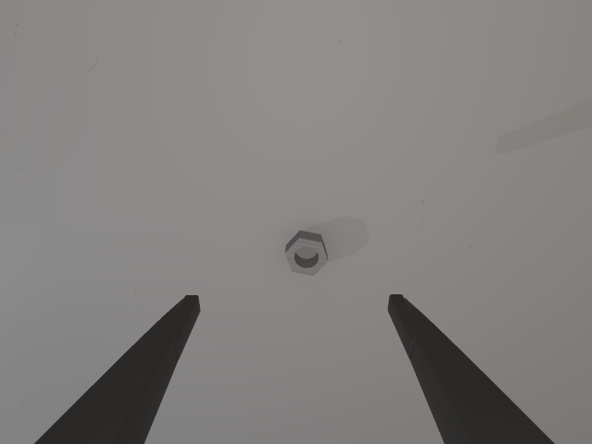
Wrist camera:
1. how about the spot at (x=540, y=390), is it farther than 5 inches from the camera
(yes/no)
yes
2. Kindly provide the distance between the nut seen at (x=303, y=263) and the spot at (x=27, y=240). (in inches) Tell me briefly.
approx 7.9 inches
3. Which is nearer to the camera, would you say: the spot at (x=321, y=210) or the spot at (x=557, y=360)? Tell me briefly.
Going with the spot at (x=321, y=210).
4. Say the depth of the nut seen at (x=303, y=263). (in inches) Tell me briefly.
Roughly 8.3 inches.
